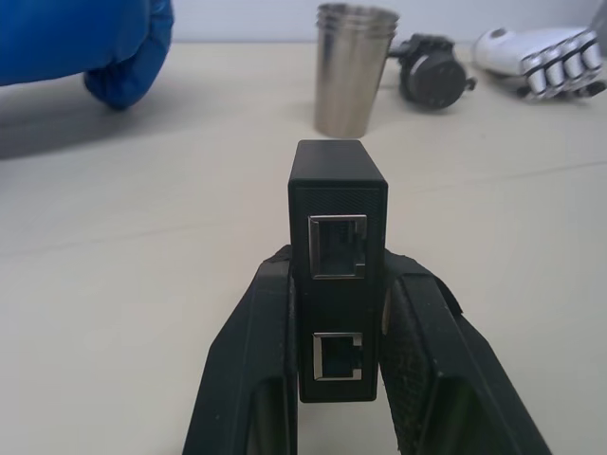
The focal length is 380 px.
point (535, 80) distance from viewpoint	418 millimetres
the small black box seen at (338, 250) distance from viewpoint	77 millimetres
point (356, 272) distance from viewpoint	78 millimetres
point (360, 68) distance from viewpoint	286 millimetres
